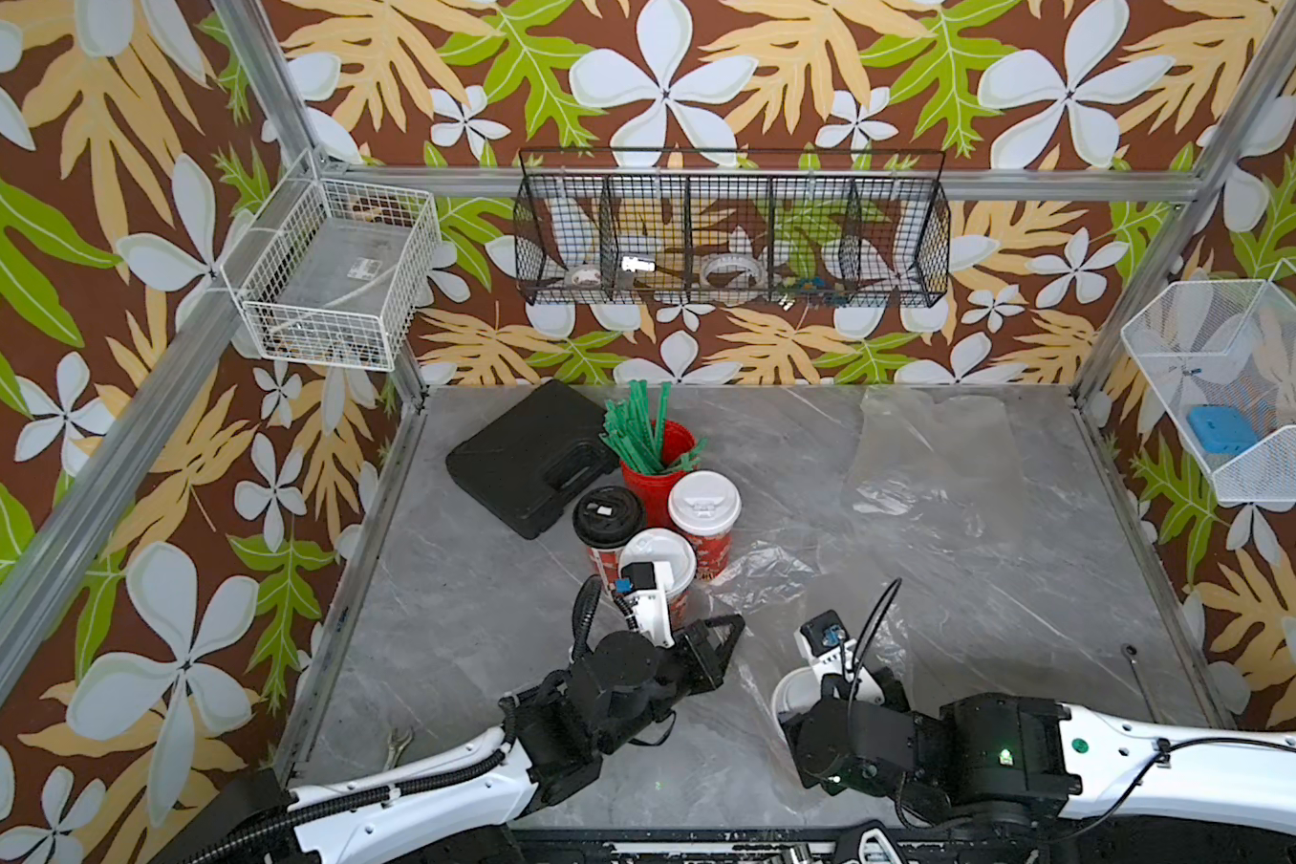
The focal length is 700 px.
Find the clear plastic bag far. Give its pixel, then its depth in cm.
(923, 464), 108.6 cm
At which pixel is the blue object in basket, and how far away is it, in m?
(1221, 426), 0.822 m
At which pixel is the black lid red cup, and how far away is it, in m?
(606, 517), 0.848 m
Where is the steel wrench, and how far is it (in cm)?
(397, 748), 86.8 cm
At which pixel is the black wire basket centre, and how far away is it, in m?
(644, 225), 1.011 m
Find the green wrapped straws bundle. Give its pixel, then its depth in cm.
(631, 429), 94.9 cm
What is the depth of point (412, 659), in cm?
92.3
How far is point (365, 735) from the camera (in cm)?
86.2
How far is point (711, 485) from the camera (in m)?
0.884
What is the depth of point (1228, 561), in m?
0.918
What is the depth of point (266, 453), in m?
0.859
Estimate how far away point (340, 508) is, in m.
1.040
